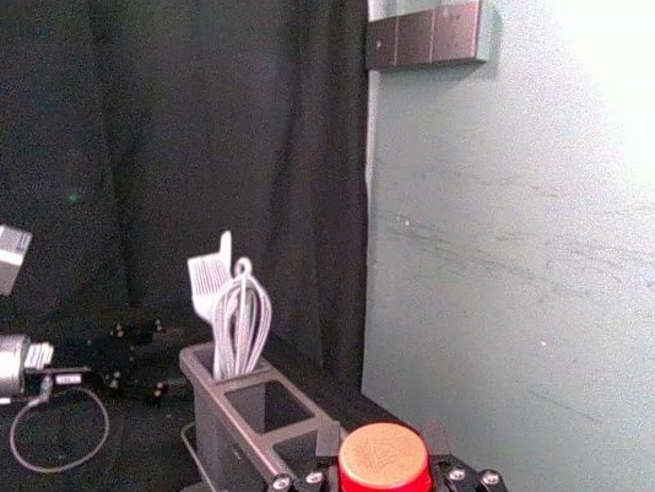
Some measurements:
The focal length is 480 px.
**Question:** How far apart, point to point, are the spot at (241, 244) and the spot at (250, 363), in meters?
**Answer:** around 0.645m

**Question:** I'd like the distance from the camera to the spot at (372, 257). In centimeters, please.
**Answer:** around 106.8cm

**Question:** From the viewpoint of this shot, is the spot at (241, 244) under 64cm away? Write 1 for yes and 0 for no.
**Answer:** 0

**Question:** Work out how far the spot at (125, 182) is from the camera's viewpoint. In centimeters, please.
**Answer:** around 87.2cm

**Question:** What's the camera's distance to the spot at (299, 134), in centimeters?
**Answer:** around 99.6cm

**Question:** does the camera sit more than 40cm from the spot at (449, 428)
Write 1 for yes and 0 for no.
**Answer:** 1

